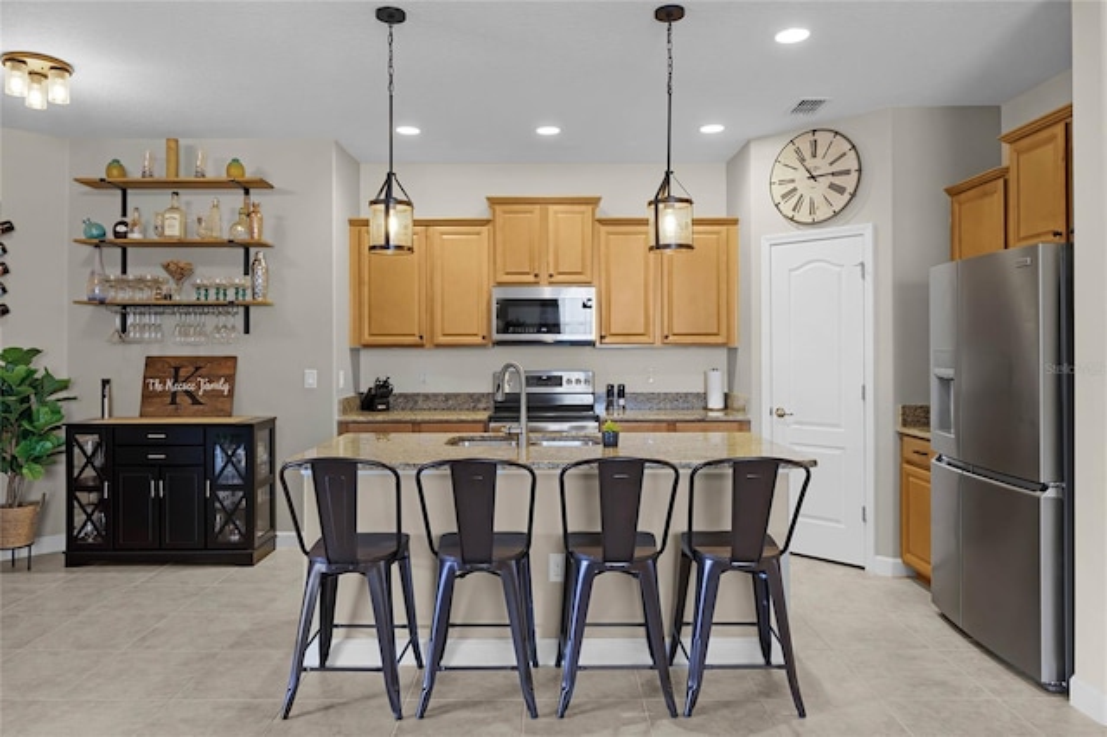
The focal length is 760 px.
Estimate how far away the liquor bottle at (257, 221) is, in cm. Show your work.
Edge pixels: (255, 201), (256, 241)
True size ≈ 26.2 cm
Size in pixels = sqrt((256 - 255)^2 + (241 - 201)^2) = 40 px
Distance = focal length * true size / size in pixels = 760 * 26.2 / 40 = 497.8 cm
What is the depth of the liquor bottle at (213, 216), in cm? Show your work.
Edge pixels: (213, 198), (213, 239)
True size ≈ 27.1 cm
Size in pixels = 239 - 198 = 41 px
Distance = focal length * true size / size in pixels = 760 * 27.1 / 41 = 502.3 cm
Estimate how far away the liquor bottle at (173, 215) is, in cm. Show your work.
Edge pixels: (175, 191), (173, 238)
True size ≈ 31.0 cm
Size in pixels = sqrt((175 - 173)^2 + (238 - 191)^2) = 47 px
Distance = focal length * true size / size in pixels = 760 * 31.0 / 47 = 501.3 cm
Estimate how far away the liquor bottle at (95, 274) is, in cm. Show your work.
Edge pixels: (98, 247), (97, 302)
True size ≈ 36.2 cm
Size in pixels = sqrt((98 - 97)^2 + (302 - 247)^2) = 55 px
Distance = focal length * true size / size in pixels = 760 * 36.2 / 55 = 500.2 cm
